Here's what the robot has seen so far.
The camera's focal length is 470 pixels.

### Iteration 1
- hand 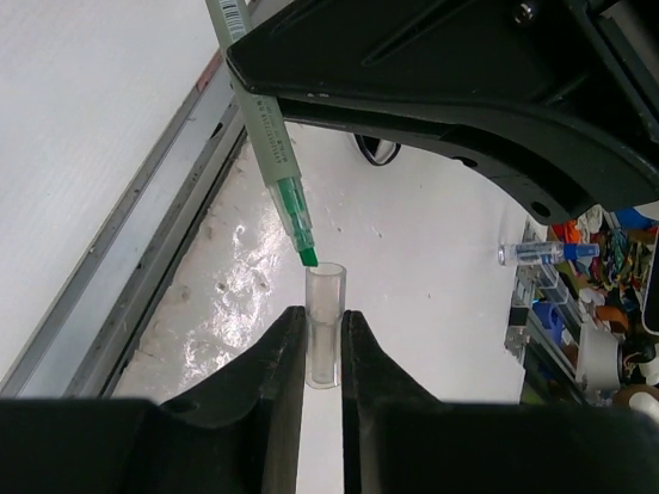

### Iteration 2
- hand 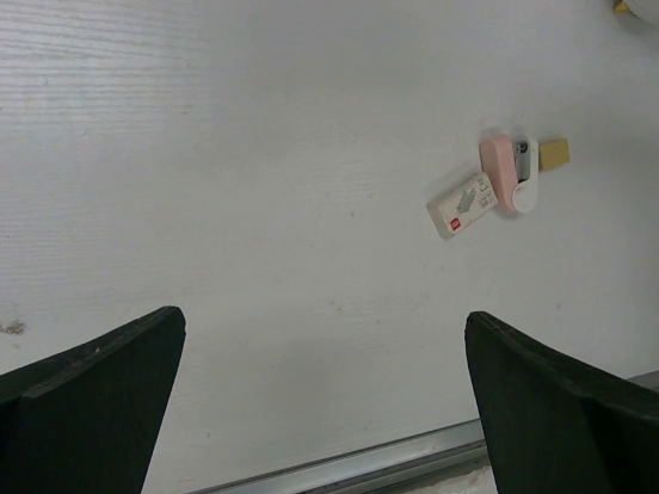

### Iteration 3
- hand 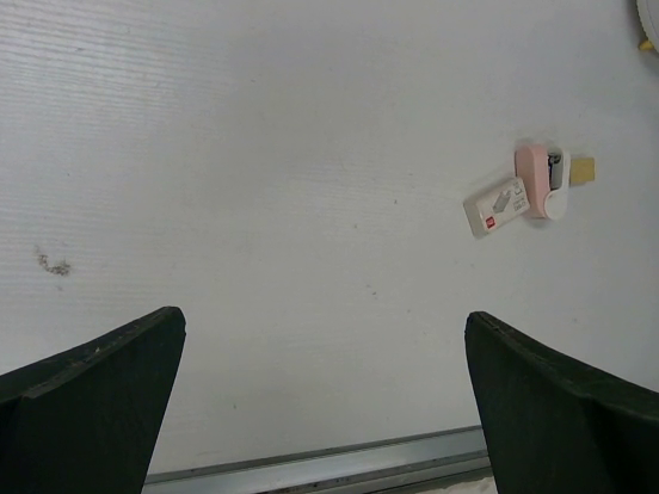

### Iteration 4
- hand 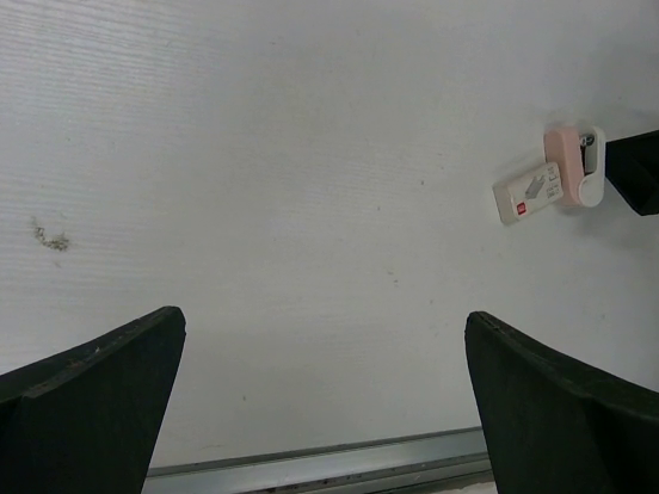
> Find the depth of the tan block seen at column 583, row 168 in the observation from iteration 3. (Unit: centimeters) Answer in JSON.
{"result_cm": 42.4}
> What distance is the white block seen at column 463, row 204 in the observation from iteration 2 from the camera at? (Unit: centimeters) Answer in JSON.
{"result_cm": 37.1}
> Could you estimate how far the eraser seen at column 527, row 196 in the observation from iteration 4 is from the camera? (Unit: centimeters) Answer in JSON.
{"result_cm": 35.5}
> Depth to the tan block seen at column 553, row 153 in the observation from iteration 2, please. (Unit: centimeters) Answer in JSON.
{"result_cm": 40.3}
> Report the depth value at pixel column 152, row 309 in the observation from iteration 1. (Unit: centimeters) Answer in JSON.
{"result_cm": 29.5}
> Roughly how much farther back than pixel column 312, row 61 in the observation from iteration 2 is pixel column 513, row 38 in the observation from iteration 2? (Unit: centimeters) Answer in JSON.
{"result_cm": 5.7}
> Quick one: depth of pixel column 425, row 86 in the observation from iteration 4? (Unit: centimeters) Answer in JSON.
{"result_cm": 33.1}
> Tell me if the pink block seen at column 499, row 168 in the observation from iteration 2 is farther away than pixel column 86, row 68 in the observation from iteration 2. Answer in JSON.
{"result": true}
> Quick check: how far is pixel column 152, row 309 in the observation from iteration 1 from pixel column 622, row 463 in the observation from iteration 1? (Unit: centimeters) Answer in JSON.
{"result_cm": 29.7}
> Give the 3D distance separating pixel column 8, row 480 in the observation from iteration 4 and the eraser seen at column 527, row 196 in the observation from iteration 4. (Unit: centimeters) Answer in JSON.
{"result_cm": 35.6}
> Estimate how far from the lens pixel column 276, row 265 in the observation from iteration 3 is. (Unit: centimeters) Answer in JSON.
{"result_cm": 33.0}
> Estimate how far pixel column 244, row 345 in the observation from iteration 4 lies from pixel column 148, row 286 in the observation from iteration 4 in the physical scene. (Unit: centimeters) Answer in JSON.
{"result_cm": 6.9}
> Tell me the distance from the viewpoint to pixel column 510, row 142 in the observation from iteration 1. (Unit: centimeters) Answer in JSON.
{"result_cm": 15.1}
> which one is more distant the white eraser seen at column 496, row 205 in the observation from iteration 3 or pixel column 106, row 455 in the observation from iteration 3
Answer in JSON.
{"result": "white eraser seen at column 496, row 205 in the observation from iteration 3"}
